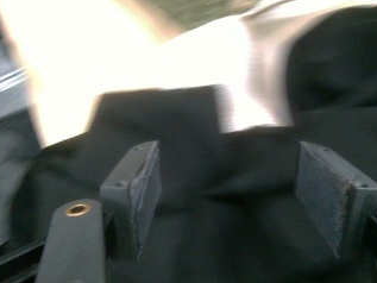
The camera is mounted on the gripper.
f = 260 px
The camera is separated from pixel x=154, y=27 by two hundred seventy-seven millimetres.
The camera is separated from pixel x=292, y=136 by one hundred ninety millimetres.
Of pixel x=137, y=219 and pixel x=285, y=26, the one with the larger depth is pixel x=285, y=26.
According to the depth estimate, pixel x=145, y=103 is two hundred nineteen millimetres from the camera.
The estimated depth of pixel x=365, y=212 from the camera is sixty-five millimetres.
